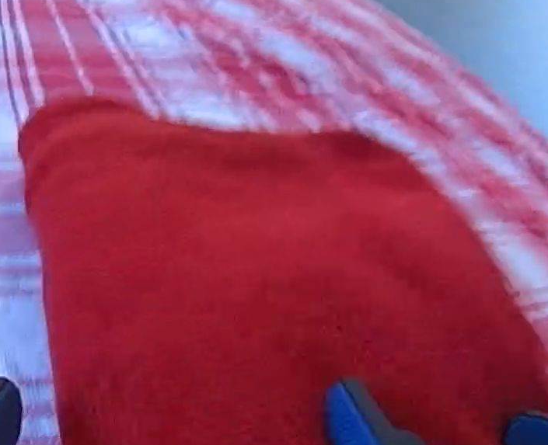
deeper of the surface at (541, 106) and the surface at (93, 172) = surface at (541, 106)
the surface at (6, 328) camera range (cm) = 16.7
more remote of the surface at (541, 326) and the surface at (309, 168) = surface at (541, 326)
